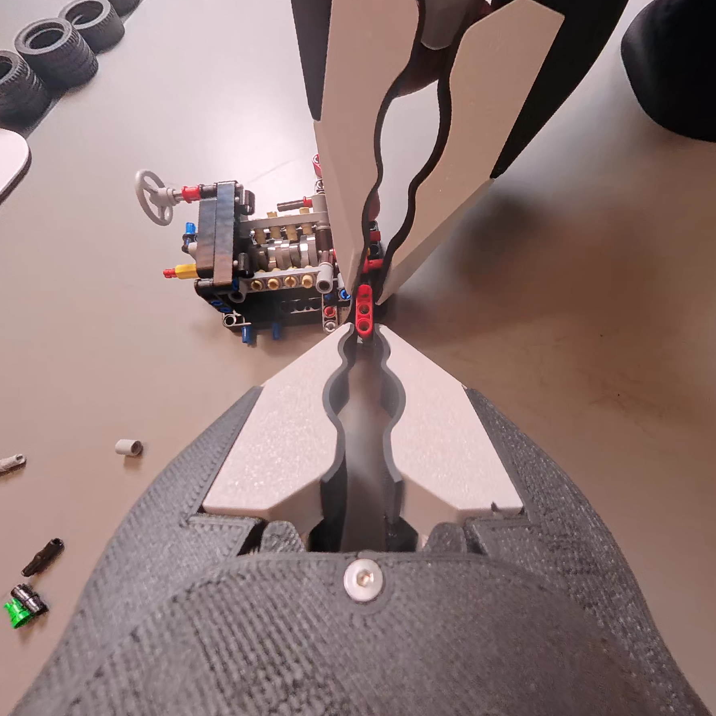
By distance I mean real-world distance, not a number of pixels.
Query: Tell me how far it is between the spot at (x=585, y=410) and the spot at (x=196, y=105).
Result: 32.2 centimeters.
Query: Depth of the spot at (x=585, y=410) from the viewer?
Result: 15.4 centimeters.
Query: How far is it from the spot at (x=381, y=292) over to the spot at (x=259, y=704)?
Result: 12.4 centimeters.
Query: What depth does the camera see the spot at (x=196, y=105) at?
Result: 24.1 centimeters.
Query: I want to know how far the spot at (x=259, y=704) is from the camera.
Result: 3.9 centimeters.
Query: Depth of the spot at (x=712, y=210) from the viewer?
Result: 18.2 centimeters.
Query: Need to know the nearer one: the spot at (x=381, y=292) or the spot at (x=18, y=195).
Result: The spot at (x=381, y=292).
